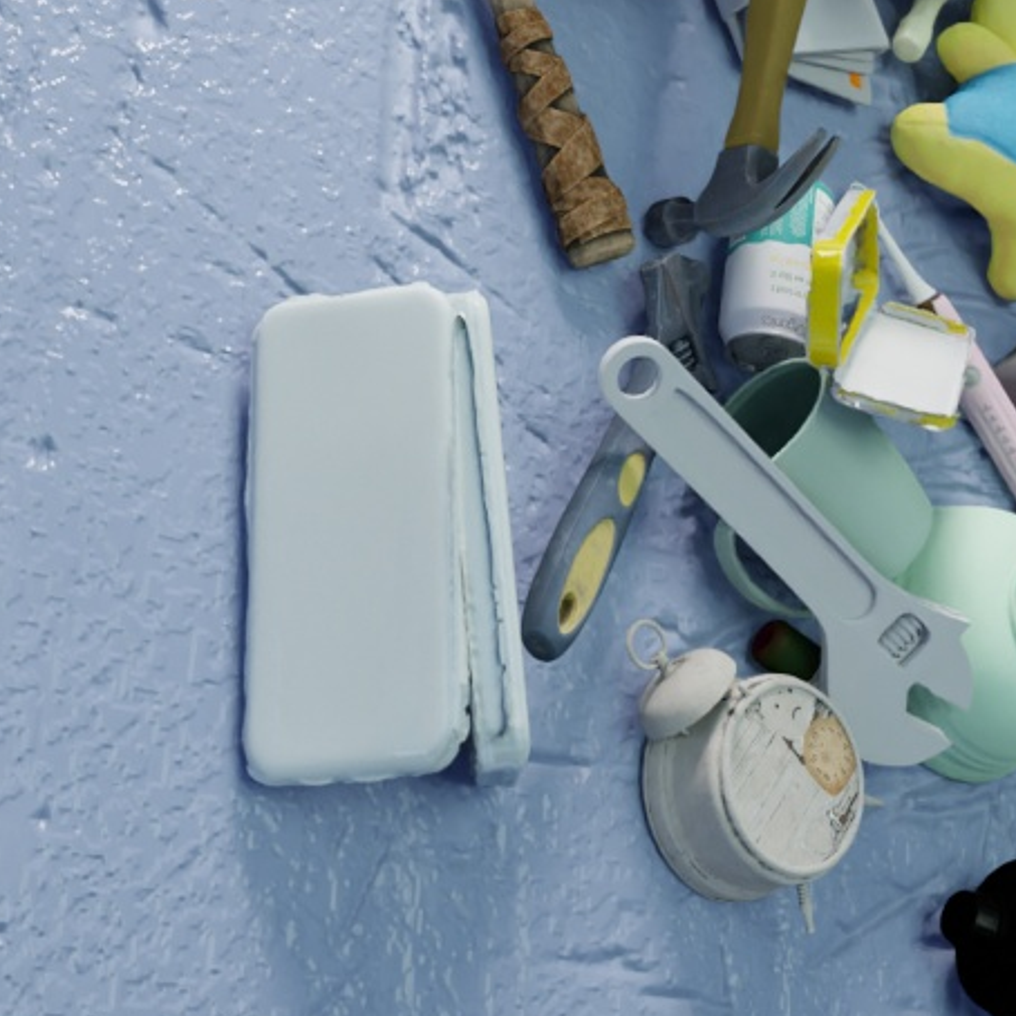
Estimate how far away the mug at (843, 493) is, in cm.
102.5
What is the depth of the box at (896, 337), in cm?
105.9
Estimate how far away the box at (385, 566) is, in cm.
86.1
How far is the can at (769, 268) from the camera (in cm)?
108.0
